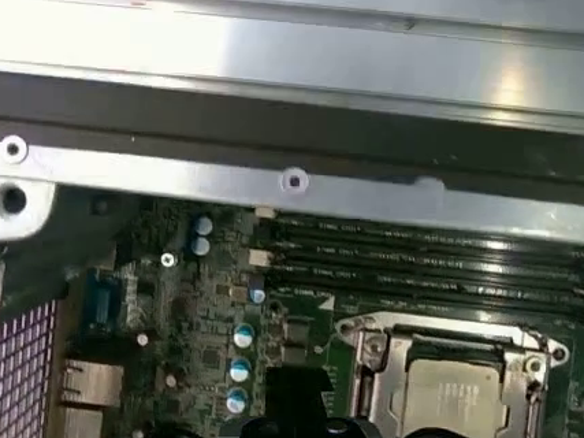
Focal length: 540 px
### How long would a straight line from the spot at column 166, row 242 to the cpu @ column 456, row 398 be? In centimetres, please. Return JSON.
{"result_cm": 14.5}

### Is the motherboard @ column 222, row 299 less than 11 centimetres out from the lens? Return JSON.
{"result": false}

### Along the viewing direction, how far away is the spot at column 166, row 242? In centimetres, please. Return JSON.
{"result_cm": 24.6}

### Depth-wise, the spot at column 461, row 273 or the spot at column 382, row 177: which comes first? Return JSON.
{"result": "spot at column 382, row 177"}

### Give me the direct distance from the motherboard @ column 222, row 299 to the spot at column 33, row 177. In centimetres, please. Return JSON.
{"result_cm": 16.1}

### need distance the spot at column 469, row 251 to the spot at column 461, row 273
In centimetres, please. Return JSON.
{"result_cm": 1.0}

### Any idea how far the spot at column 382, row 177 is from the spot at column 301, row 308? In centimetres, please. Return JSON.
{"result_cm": 16.2}

